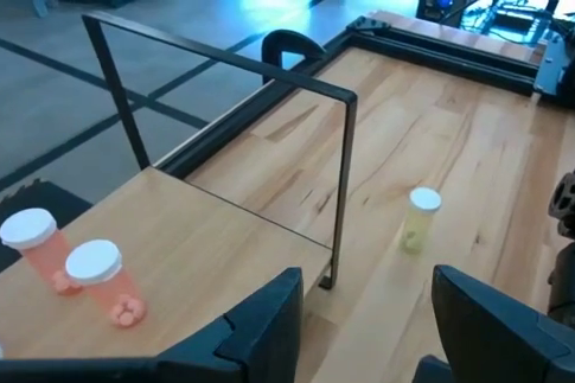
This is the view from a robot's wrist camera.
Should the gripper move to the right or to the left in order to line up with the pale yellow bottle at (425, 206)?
right
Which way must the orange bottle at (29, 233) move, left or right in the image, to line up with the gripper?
right
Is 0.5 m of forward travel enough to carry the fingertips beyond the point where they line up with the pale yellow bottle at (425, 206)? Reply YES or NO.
YES
